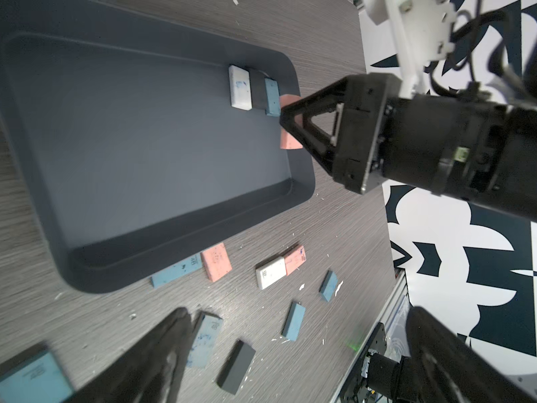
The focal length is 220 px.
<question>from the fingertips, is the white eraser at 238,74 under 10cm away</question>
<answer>Nope</answer>
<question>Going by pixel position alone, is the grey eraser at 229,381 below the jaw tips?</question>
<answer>Yep</answer>
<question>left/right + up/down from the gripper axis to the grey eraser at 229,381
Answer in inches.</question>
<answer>Left 2.8in, down 7.7in</answer>
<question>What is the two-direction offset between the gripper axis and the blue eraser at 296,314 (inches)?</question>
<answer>Right 0.1in, down 8.4in</answer>
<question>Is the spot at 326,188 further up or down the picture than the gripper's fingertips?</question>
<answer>Up</answer>
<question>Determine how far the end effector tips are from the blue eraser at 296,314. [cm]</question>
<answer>About 26.6cm</answer>
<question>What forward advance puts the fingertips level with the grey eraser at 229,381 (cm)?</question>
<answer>About 7.1cm</answer>
